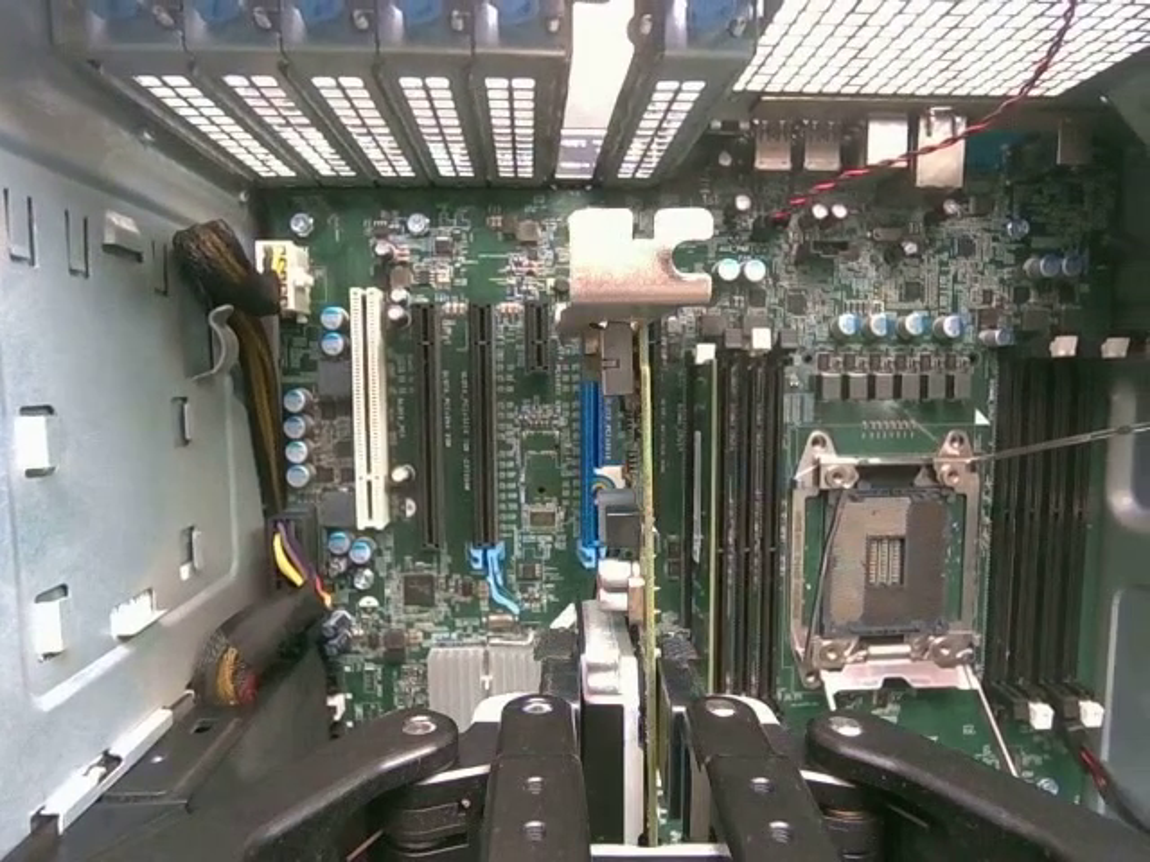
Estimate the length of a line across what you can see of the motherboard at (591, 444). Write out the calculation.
Physical size ≈ 31.1 cm
Edges: (284, 428), (1090, 470)
Size in pixels = √((1090 - 284)² + (470 - 428)²) = 807 px
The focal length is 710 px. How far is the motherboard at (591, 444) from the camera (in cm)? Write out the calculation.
Distance = focal length · physical size / size in pixels = 710 · 31.1 / 807 = 27.4 cm
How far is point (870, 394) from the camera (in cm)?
26.8
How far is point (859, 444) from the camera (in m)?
0.275
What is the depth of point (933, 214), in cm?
26.7
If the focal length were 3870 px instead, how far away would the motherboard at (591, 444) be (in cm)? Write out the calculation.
Distance = focal length · physical size / size in pixels = 3870 · 31.1 / 807 = 149.1 cm
